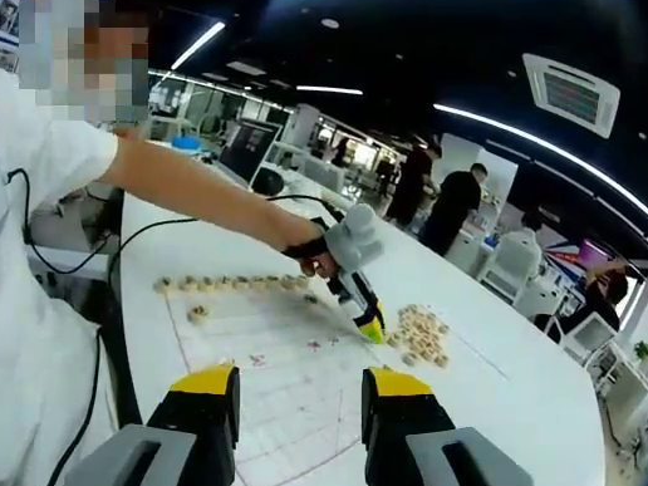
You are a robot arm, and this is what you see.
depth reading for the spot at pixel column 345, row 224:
13.1 inches
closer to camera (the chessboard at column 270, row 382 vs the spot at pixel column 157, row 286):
The chessboard at column 270, row 382
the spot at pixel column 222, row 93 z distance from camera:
181.2 inches
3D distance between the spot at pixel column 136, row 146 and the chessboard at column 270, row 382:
13.9 inches
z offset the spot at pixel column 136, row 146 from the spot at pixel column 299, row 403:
1.5 inches
